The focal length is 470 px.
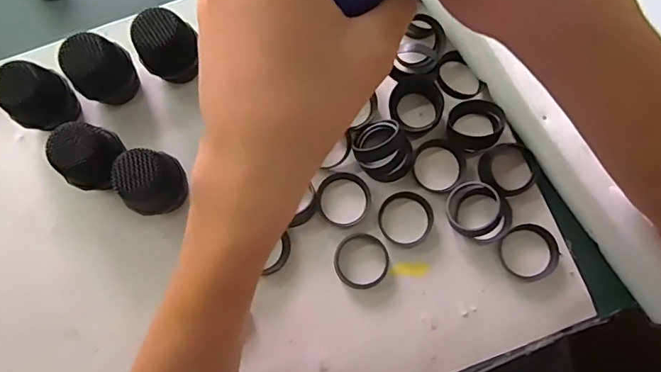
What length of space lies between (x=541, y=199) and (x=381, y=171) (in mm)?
133

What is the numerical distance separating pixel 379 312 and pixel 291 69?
246 millimetres

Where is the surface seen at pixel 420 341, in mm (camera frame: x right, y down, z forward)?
(71, 122, 365)

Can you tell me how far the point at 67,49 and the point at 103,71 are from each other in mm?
29

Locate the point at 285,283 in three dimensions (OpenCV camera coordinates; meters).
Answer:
(-0.035, 0.078, 0.373)

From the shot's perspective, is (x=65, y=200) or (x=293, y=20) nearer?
(x=293, y=20)

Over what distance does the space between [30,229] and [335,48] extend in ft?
1.070

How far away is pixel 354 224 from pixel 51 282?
0.799 ft

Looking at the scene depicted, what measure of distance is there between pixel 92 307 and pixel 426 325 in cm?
26.4

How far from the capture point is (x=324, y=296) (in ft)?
1.217

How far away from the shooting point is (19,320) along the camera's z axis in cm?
37.2

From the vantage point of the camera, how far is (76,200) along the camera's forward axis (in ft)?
1.285

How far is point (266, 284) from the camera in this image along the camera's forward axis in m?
0.372

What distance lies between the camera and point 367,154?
377 millimetres

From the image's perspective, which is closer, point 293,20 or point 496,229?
point 293,20

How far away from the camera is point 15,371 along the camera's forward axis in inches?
14.35

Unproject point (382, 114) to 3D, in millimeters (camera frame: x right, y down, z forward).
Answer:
(45, -60, 401)

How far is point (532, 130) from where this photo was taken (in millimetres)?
364

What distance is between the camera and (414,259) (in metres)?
0.378

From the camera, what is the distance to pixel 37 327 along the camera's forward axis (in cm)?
37.1

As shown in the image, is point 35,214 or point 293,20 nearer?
point 293,20
